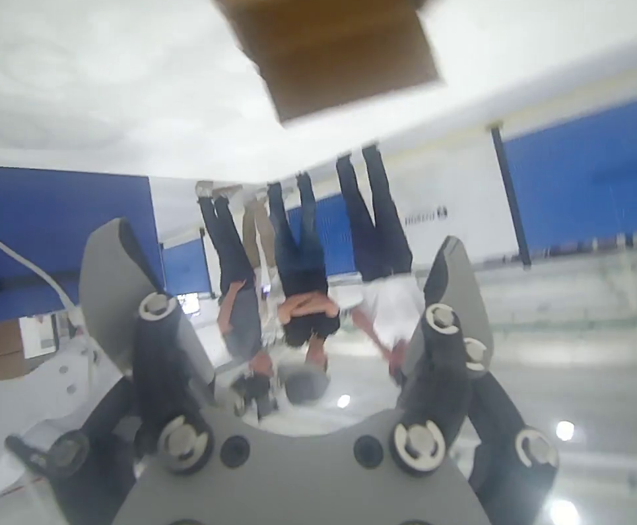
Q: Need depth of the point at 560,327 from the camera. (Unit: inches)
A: 159.1 inches
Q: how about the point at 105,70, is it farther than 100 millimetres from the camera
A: yes
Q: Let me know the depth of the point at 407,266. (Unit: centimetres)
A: 203.1 centimetres
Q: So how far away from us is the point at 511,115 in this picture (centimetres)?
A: 248.3 centimetres
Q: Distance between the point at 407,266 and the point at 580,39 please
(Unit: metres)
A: 1.772 metres
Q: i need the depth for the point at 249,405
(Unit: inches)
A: 10.7 inches
